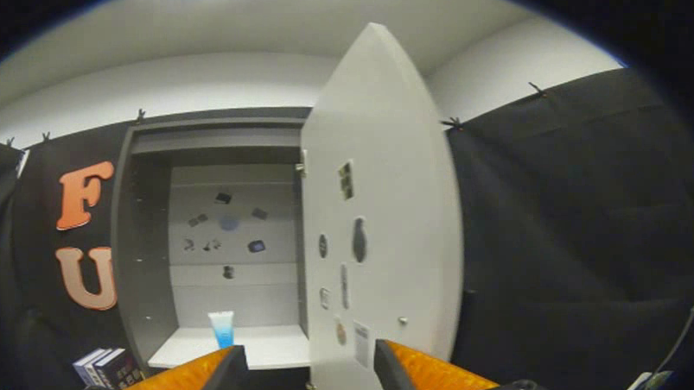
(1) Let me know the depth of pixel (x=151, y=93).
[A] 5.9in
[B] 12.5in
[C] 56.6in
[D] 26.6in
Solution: C
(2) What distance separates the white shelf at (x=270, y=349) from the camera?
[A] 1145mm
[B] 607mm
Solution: B
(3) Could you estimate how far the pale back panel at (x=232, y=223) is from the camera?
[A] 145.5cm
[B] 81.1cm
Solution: B
